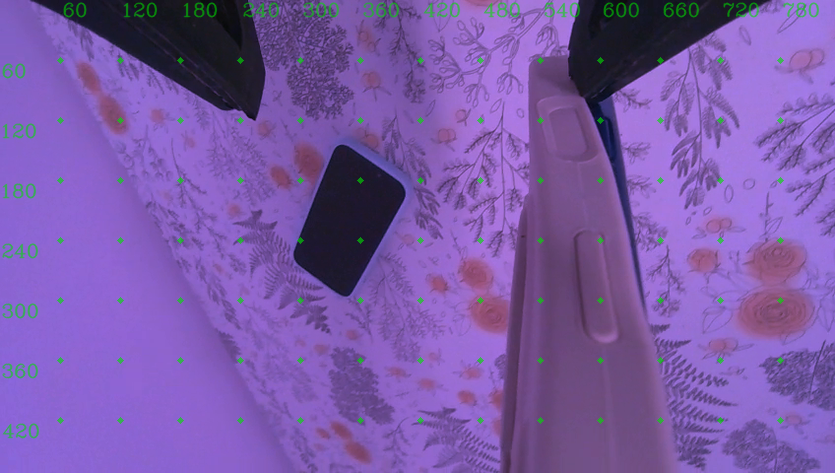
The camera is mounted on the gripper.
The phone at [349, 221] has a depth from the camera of 36.7 cm.
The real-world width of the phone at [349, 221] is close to 7.3 cm.
